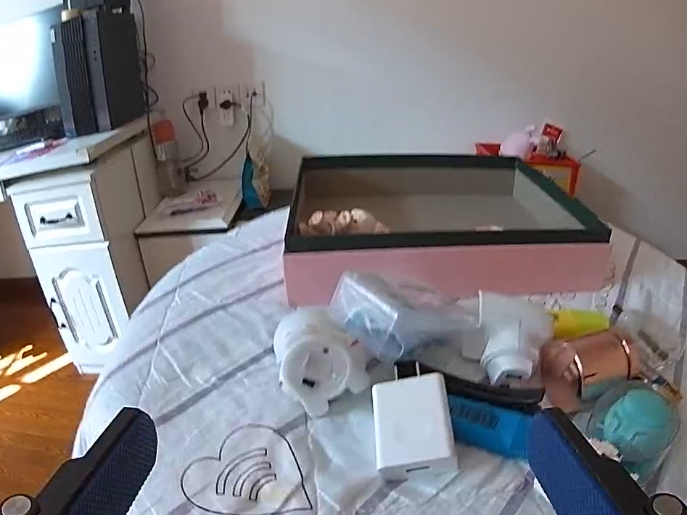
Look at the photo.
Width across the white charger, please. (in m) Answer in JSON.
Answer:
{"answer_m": 0.037}
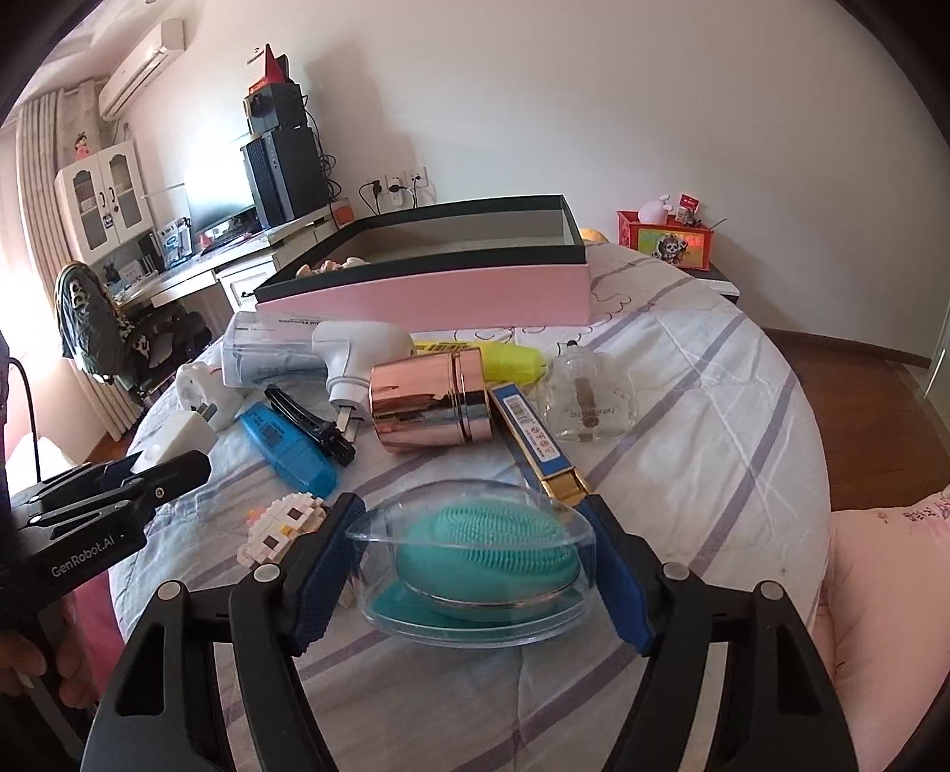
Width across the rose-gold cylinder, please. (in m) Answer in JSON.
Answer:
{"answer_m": 0.050}
